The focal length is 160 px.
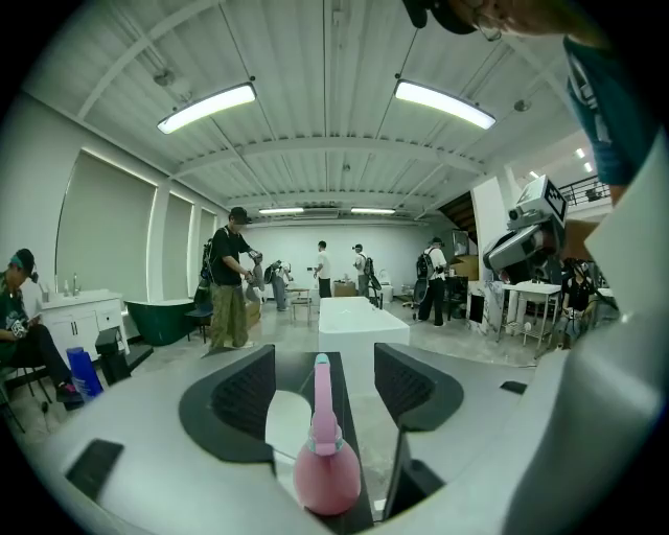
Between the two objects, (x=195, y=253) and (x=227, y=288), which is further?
(x=195, y=253)

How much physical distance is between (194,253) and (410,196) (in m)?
5.633

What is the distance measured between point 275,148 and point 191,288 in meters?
3.397

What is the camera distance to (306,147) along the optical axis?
1955 millimetres

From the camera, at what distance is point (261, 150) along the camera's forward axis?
1.946 metres

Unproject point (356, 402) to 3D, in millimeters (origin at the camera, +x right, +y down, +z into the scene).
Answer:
(199, 1167, 1102)

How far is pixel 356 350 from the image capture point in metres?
1.239

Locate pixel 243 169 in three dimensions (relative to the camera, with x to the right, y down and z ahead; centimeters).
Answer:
(-179.6, -193.7, 258.3)

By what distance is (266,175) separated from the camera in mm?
2908

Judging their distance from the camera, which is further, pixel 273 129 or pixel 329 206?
pixel 329 206

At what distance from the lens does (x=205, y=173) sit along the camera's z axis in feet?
7.967

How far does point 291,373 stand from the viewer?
0.446 metres

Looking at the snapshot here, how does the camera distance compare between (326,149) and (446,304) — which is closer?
(326,149)

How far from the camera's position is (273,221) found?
5.031 meters

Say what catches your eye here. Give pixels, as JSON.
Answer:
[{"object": "bottle", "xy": [326, 471]}]

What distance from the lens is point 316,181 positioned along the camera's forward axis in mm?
3335

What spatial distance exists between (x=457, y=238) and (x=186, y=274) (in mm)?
6697

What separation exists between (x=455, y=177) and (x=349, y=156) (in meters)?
2.431
